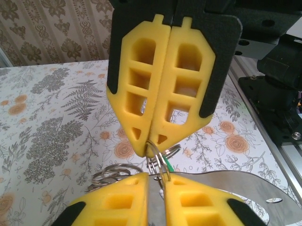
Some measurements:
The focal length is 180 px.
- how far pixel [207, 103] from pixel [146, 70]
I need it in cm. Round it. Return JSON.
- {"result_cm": 3}
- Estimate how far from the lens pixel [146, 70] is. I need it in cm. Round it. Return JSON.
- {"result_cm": 8}
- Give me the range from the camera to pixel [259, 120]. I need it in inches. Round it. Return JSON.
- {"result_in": 14}
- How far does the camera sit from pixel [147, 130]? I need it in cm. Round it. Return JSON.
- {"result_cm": 9}
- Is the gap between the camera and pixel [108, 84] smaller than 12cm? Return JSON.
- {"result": true}
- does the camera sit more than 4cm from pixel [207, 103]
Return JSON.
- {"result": true}
